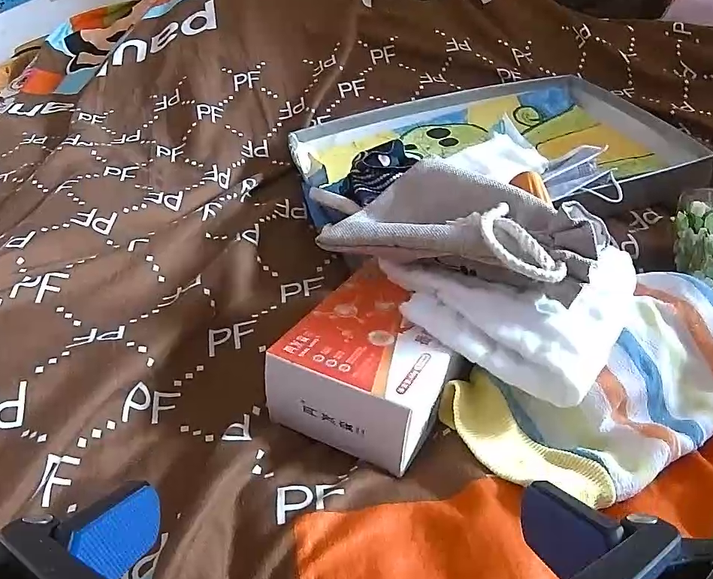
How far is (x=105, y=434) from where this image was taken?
0.828 ft

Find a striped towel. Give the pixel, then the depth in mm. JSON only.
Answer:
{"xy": [635, 404], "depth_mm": 252}

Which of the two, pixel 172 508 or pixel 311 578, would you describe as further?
pixel 172 508

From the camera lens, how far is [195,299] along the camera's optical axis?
0.346m

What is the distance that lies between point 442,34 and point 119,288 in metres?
0.535

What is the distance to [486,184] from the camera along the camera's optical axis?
0.303 m

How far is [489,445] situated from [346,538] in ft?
0.273

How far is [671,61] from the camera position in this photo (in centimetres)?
56.6

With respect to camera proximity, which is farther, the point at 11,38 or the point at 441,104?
the point at 11,38

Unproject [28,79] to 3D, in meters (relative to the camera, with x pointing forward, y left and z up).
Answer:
(0.790, 0.546, 0.372)

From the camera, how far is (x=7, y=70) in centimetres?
84.6

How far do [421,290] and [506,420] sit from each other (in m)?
0.079

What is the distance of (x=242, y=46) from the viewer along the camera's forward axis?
670 millimetres

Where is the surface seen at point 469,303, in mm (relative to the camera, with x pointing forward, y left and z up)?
(270, -55, -6)

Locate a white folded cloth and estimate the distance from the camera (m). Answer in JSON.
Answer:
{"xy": [514, 322], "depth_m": 0.264}

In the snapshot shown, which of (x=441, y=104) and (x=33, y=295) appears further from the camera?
(x=441, y=104)

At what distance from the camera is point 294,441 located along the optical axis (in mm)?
266

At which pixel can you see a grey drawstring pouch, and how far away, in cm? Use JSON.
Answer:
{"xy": [454, 229], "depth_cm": 26.6}

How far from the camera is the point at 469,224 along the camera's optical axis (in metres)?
0.266

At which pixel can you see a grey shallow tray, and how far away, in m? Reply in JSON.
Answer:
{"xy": [671, 132], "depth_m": 0.481}

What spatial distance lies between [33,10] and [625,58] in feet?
3.759
